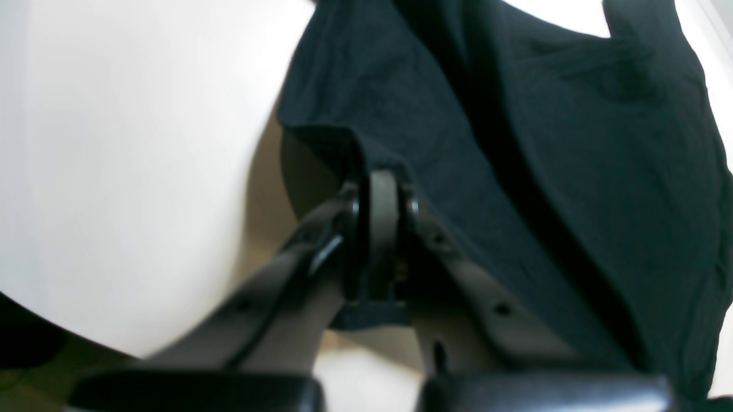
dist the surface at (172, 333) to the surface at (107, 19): 20.2 cm
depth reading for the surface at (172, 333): 19.6 cm
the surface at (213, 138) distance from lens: 20.8 cm
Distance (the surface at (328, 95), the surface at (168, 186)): 12.3 cm
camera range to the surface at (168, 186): 19.9 cm
